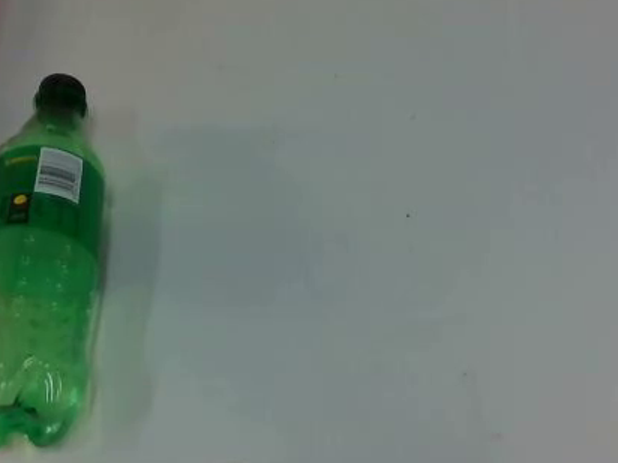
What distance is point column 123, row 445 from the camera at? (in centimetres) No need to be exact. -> Roughly 44 cm from the viewpoint.
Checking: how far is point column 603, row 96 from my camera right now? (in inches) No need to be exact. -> 24 in.
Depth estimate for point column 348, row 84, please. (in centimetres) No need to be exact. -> Estimated at 62 cm.
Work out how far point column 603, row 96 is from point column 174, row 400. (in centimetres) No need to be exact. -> Straight line: 34 cm.
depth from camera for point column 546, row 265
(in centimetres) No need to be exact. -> Approximately 51 cm.
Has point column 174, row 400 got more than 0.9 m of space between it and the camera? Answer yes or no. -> no
